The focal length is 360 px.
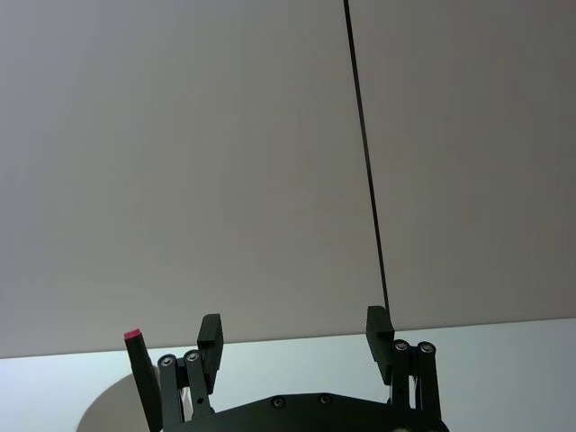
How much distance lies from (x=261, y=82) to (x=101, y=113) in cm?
17.9

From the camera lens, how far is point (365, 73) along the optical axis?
31.7cm

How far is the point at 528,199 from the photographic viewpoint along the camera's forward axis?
34.8 centimetres

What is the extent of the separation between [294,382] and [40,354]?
45.4 cm

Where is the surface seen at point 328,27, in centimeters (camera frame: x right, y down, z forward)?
(3.8, -16.3, 30.3)

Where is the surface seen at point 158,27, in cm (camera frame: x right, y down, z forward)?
(-11.6, -17.4, 32.5)

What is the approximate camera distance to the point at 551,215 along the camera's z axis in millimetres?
352

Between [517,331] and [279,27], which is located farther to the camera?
[517,331]

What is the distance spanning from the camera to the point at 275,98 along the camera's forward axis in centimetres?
33.9

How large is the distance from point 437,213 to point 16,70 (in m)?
0.46

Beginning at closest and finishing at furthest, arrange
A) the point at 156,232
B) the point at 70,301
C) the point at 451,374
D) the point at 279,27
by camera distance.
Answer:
the point at 279,27, the point at 451,374, the point at 156,232, the point at 70,301

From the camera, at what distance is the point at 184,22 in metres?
0.32

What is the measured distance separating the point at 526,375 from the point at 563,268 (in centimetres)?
12.0

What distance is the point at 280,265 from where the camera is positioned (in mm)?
434

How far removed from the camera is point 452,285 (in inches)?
16.12

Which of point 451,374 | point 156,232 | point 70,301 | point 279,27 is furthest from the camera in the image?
point 70,301

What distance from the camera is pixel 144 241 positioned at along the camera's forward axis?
1.473ft

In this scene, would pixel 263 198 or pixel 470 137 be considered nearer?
pixel 470 137

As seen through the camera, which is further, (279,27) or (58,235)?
(58,235)

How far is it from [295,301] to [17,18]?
42.2cm

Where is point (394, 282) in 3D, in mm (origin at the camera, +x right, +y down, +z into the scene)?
(130, 78, 419)

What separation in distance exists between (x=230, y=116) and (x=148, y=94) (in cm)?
8.8

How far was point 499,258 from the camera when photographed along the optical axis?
0.38 metres
